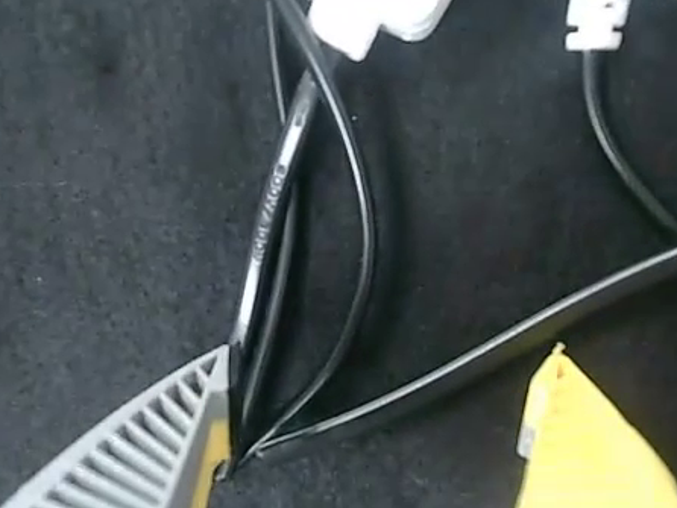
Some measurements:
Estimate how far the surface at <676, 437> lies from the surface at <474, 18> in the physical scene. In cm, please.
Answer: 8.2 centimetres
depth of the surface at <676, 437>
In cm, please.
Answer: 12.7 centimetres
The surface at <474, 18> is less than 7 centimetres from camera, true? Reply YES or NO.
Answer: NO
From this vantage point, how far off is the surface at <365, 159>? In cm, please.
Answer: 12.1 centimetres
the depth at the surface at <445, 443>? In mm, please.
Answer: 133 millimetres
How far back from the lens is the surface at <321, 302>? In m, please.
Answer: 0.134 metres
